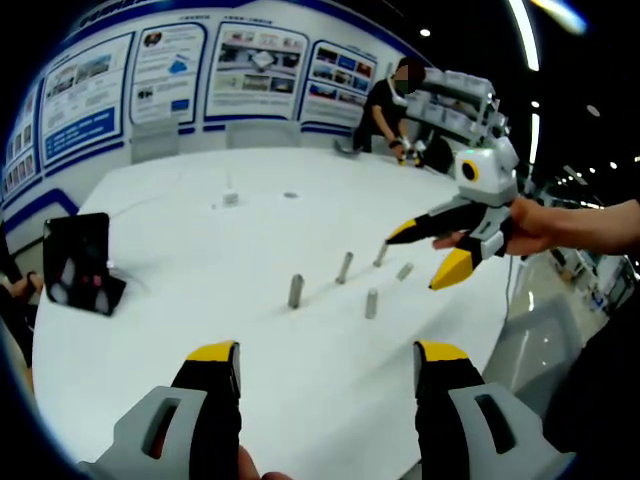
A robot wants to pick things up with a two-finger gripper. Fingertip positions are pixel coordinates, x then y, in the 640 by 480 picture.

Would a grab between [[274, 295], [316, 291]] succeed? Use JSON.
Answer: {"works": true}

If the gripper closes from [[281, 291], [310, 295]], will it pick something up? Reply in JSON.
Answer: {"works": true}

